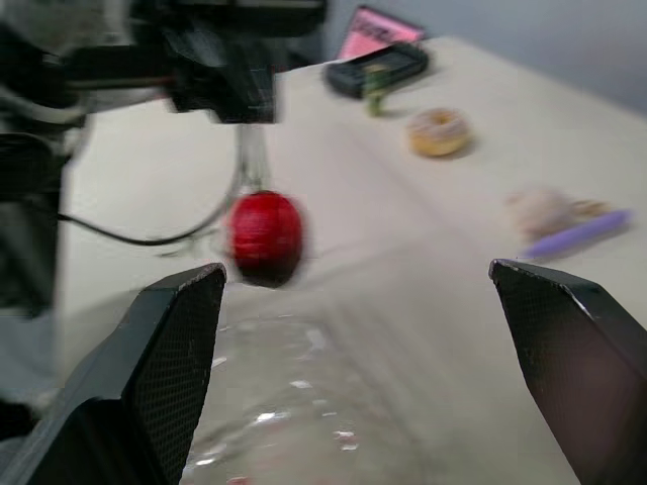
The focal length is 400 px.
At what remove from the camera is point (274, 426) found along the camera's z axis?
0.902 feet

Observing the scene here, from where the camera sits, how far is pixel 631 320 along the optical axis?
65mm

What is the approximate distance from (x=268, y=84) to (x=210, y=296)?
0.207 feet

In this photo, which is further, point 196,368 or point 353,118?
point 353,118

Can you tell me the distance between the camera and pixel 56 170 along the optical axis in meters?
0.319

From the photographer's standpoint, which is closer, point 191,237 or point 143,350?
point 143,350

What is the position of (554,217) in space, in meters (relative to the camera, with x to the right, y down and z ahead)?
(0.224, -0.025, 0.385)

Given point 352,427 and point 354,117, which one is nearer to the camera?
point 352,427

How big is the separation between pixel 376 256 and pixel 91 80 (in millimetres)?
283

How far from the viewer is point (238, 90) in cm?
11.4

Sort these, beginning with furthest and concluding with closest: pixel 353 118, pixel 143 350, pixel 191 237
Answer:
pixel 353 118
pixel 191 237
pixel 143 350

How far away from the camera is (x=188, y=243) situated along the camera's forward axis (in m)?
0.417

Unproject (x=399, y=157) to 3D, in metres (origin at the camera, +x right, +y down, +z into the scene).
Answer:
(0.097, -0.112, 0.516)

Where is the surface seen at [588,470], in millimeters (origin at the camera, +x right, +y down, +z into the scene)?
(45, 39, 67)

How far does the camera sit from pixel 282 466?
0.841ft

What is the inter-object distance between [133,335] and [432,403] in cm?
25.7

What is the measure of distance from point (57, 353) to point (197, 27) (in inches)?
12.55

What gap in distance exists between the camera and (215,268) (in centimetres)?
10.0

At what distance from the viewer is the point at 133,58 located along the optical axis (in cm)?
16.0

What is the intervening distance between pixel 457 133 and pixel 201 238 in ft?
1.110

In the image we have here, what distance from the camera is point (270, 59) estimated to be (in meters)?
0.124

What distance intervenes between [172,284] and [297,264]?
0.047 meters

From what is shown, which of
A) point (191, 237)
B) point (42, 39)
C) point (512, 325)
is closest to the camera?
point (512, 325)
